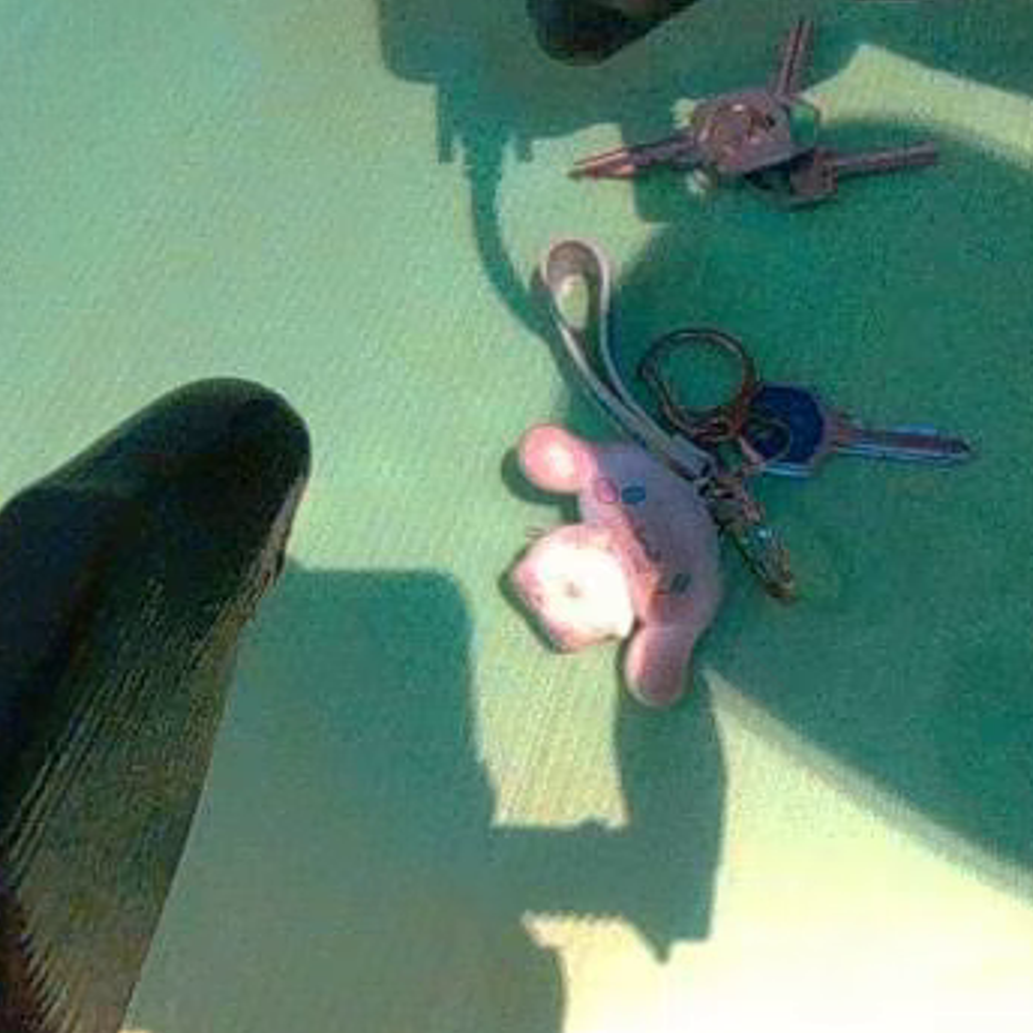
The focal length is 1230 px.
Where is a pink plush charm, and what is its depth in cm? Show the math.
Position in the image: (632, 569)
Endpoints: (521, 560), (719, 574)
Apparent size = √((719 − 521)² + (574 − 560)²) = 198 px
True size ≈ 3.5 cm
Distance = focal length × true size ÷ apparent size = 1230 × 3.5 ÷ 198 = 21.7 cm
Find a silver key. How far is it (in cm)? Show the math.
Position in the image: (794, 430)
Endpoints: (746, 424), (969, 456)
Apparent size = √((969 − 746)² + (456 − 424)²) = 225 px
True size ≈ 4.3 cm
Distance = focal length × true size ÷ apparent size = 1230 × 4.3 ÷ 225 = 23.5 cm
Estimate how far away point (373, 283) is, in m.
0.262
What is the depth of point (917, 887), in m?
0.204
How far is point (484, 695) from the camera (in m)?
0.222
